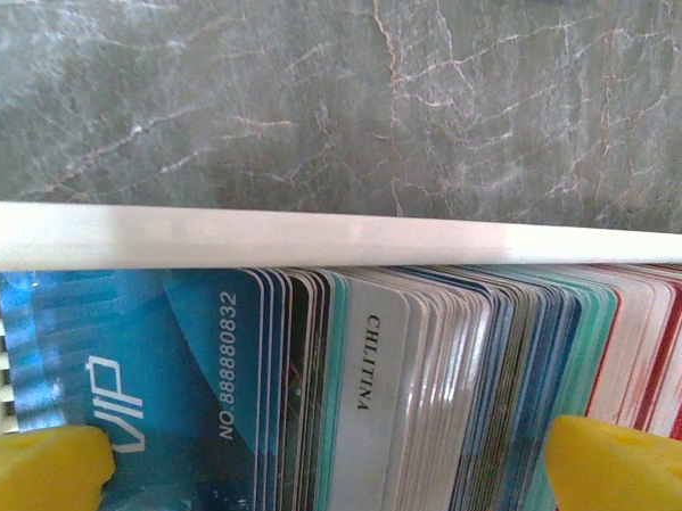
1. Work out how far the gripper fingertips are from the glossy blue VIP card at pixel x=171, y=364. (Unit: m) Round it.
about 0.04 m
